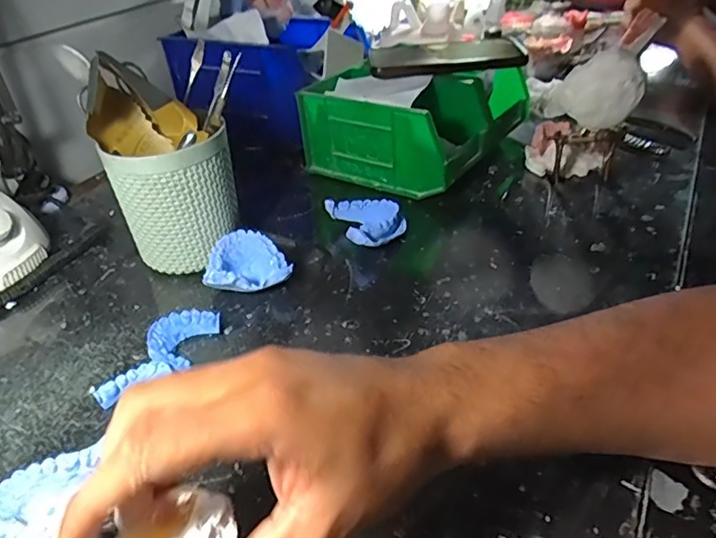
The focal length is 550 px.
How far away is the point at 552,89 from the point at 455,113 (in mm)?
186

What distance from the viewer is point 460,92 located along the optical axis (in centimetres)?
54.3

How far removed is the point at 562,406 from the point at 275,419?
12.8cm

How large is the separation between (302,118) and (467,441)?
41.9 centimetres

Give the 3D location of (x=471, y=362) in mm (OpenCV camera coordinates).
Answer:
(50, 42, 249)

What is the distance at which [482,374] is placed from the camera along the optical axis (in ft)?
0.794

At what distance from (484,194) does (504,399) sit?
13.00 inches

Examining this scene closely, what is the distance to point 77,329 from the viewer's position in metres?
0.411

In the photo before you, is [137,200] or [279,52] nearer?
[137,200]

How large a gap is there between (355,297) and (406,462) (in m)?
0.214

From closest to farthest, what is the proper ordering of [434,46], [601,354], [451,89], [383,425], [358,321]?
[383,425], [601,354], [358,321], [451,89], [434,46]

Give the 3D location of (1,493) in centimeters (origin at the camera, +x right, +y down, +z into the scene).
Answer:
(-18.2, 11.4, 27.4)

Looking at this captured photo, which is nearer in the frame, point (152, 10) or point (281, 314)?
point (281, 314)

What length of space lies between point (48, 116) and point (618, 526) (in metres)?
0.647

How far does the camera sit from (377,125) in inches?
20.40

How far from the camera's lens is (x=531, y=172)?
56.8 centimetres

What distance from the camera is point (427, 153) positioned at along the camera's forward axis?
19.67 inches

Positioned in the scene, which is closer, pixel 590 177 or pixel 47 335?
pixel 47 335

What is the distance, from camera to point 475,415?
231 mm

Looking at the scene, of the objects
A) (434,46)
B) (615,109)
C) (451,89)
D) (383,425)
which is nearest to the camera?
(383,425)

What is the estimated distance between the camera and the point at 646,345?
0.854 feet

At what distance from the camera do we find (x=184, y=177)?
1.324 ft

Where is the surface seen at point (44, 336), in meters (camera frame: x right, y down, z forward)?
(-0.234, 0.050, 0.404)
